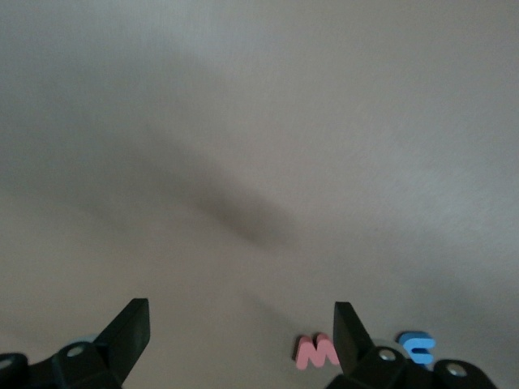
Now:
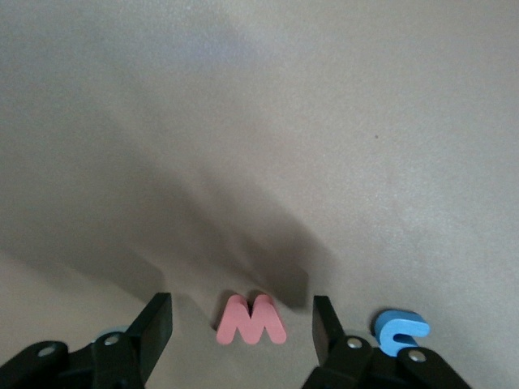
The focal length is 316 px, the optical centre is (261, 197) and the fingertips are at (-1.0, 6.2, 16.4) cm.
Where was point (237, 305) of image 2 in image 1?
[307, 343]
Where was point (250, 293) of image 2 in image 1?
[314, 335]
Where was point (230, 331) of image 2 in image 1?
[305, 360]
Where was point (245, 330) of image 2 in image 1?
[314, 358]
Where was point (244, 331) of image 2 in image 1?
[313, 359]
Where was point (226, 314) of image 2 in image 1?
[301, 349]
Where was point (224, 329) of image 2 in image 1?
[300, 359]
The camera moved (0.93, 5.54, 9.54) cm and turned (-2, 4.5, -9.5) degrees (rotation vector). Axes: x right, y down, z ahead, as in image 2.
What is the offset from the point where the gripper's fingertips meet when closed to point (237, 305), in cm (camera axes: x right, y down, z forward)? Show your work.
Match in image 1: (307, 343)
Lens distortion: small
Corrected for the turn = (307, 343) rotated by (2, -4.5, 9.5) degrees = (258, 333)
Parallax in y = 333 - 305 = 28 px
Pixels from centre = 333 - 197 = 136 px
Depth = (focal length · move down - pixels from centre · move ahead) / parallax = (316 · 5.54 - 136 · 9.54) / 28 = (1750.64 - 1297.44) / 28 = 453.2 / 28 = 16.2 cm
Right of the camera = (x - centre x) · depth / focal length = (237 - 261) · 16.2 / 316 = -1.2 cm
Down from the camera = (y - centre y) · depth / focal length = (305 - 197) · 16.2 / 316 = 5.5 cm
From the fingertips = (right, down, depth) - fingertips = (-1.2, 5.5, 16.2) - (-1.0, 6.2, 16.4) = (-0.2, -0.7, -0.2) cm
Between the fingers? yes
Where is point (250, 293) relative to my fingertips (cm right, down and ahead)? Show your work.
Match in image 1: (314, 335)
Lens distortion: small
Corrected for the turn = (314, 335) rotated by (2, -4.5, 9.5) degrees = (266, 326)
Parallax in y = 326 - 293 = 33 px
Pixels from centre = 326 - 197 = 129 px
Depth = (focal length · move down - pixels from centre · move ahead) / parallax = (316 · 5.54 - 129 · 9.54) / 33 = (1750.64 - 1230.66) / 33 = 519.98 / 33 = 15.8 cm
Right of the camera = (x - centre x) · depth / focal length = (250 - 261) · 15.8 / 316 = -0.6 cm
Down from the camera = (y - centre y) · depth / focal length = (293 - 197) · 15.8 / 316 = 4.8 cm
From the fingertips = (right, down, depth) - fingertips = (-0.6, 4.8, 15.8) - (-1.0, 6.2, 16.4) = (0.4, -1.4, -0.6) cm
Between the fingers? maybe
